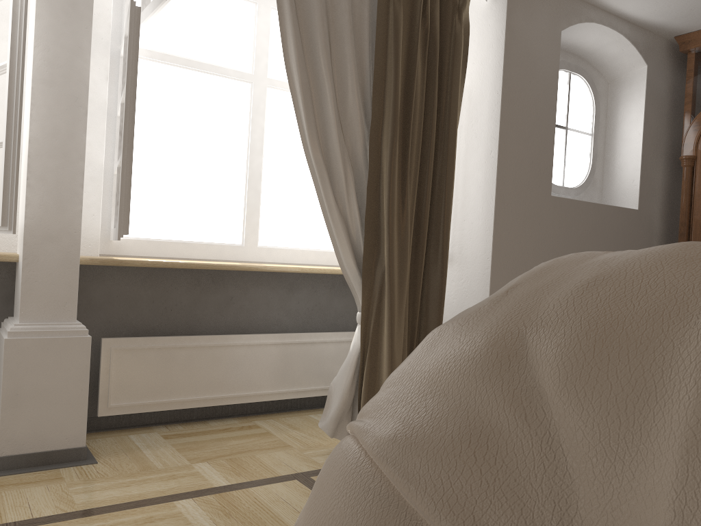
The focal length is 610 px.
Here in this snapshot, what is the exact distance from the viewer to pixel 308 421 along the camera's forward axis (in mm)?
3155

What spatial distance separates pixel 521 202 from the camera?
3029mm

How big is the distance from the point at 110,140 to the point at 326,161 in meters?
1.08

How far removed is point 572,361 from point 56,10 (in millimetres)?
2530

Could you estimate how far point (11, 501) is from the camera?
1994mm

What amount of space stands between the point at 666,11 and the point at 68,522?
366cm

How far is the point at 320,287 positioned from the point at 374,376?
0.90 meters

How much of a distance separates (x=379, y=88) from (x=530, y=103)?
864 millimetres

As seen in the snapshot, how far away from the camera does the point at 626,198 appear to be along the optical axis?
3.67m

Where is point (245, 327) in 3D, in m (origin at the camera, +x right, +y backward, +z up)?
(-0.55, -3.20, -0.34)

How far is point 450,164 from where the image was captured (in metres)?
2.84

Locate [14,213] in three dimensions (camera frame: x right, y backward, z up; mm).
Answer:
(-1160, -2094, 171)

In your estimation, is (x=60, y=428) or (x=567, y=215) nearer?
(x=60, y=428)

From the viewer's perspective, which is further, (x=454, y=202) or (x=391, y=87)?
(x=454, y=202)

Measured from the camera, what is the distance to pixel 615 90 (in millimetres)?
3755

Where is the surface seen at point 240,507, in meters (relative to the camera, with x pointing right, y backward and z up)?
(-0.37, -2.05, -0.83)

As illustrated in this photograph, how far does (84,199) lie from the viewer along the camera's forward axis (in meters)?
2.74

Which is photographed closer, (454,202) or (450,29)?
(450,29)

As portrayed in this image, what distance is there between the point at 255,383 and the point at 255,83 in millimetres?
1598

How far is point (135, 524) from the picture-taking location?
1.88m

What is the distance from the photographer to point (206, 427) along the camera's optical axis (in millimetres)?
2942

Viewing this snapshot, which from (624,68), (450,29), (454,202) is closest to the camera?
(450,29)

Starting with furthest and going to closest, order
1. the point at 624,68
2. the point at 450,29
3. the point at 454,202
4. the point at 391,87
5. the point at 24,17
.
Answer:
the point at 624,68 > the point at 454,202 > the point at 450,29 > the point at 391,87 > the point at 24,17
